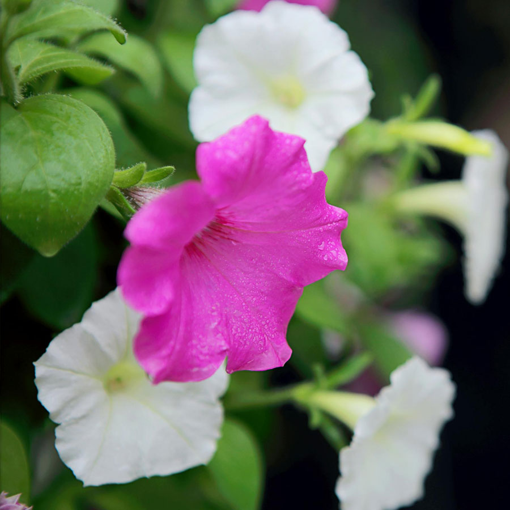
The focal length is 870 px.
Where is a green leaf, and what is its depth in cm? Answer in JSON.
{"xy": [53, 60], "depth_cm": 24.5}
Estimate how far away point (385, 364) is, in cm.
37.8
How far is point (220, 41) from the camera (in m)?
0.300
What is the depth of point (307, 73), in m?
0.304
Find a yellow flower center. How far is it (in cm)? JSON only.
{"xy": [122, 375], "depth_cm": 27.4}
